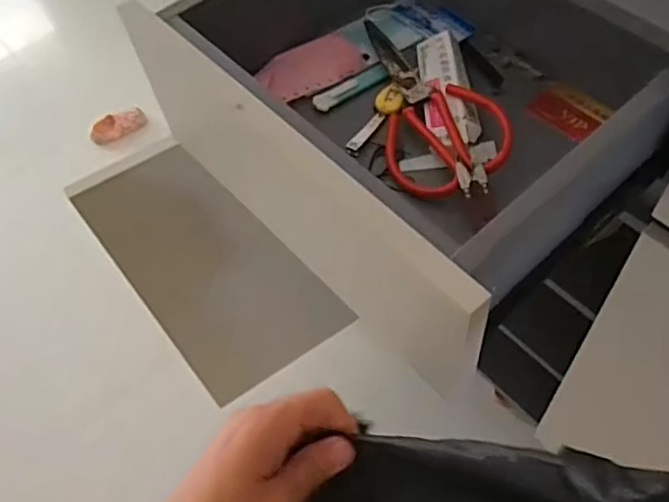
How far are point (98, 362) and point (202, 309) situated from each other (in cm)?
89.5

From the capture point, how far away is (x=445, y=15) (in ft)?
2.162

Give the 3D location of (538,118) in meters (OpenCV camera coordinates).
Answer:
(0.193, -0.124, 0.578)

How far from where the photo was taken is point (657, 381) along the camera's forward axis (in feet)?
2.551

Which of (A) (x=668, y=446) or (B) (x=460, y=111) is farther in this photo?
(A) (x=668, y=446)

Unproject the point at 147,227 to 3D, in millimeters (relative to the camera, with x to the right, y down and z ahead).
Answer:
(-215, -29, 752)

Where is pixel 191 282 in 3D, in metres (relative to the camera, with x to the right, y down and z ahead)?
(-0.176, 0.037, 0.807)

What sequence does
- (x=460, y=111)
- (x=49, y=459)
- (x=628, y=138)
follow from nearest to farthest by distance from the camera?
(x=628, y=138) < (x=460, y=111) < (x=49, y=459)

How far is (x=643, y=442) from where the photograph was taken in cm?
78.5

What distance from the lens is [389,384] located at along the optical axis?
87.3 centimetres

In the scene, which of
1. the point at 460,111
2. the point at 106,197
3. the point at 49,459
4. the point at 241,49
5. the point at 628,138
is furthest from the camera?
the point at 49,459

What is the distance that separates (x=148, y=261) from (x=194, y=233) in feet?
0.206

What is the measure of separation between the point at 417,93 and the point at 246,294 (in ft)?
1.183

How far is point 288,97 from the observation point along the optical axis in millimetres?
613

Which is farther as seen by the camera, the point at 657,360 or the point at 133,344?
the point at 133,344

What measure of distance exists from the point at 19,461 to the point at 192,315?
40.84 inches

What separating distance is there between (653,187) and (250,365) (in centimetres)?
53.1

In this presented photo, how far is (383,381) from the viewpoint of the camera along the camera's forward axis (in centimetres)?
89.2

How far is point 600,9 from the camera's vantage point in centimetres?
47.8

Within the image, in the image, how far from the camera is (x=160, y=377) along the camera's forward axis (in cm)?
162.6

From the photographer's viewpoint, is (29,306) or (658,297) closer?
(658,297)

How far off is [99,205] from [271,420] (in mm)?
471

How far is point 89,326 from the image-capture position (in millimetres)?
1652
